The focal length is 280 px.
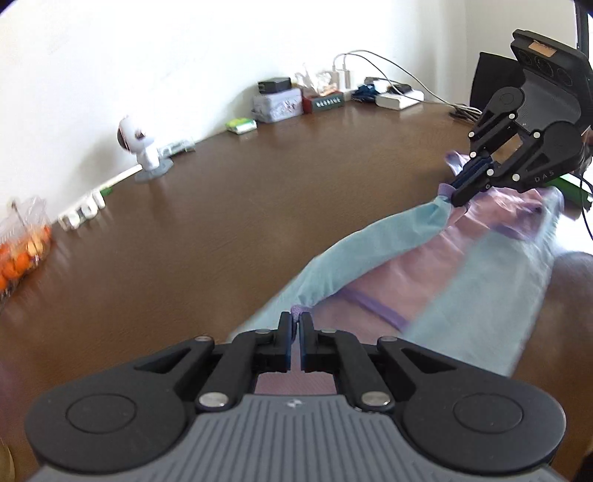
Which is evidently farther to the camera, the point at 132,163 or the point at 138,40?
the point at 132,163

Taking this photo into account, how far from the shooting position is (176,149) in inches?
20.79

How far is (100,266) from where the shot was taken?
0.993 feet

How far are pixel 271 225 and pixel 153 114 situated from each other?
0.43 m

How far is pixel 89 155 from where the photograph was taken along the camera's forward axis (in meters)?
0.45

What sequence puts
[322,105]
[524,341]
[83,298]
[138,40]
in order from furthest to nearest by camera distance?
1. [322,105]
2. [138,40]
3. [83,298]
4. [524,341]

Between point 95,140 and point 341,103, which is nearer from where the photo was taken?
point 95,140

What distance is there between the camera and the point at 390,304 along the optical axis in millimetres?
212

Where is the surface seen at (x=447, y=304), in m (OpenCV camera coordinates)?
(0.122, 0.044, 0.201)

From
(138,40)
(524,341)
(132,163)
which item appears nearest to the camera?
(524,341)

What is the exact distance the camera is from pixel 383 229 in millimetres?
227

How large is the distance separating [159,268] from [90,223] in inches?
9.96

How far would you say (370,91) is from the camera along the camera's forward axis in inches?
24.94

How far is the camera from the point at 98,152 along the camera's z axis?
0.46 m

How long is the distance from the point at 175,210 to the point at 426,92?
1.08 metres

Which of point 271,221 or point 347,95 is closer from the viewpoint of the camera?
point 271,221

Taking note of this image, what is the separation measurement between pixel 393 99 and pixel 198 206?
0.53m

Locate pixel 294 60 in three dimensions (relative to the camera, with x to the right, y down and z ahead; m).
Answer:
(-0.008, -0.497, 0.606)

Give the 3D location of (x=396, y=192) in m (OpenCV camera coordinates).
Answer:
(0.125, -0.074, 0.332)

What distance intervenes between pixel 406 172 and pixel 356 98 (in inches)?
16.65

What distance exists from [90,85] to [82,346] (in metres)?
0.50

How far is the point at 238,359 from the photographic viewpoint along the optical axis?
3.05 inches

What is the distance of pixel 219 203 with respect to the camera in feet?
1.19
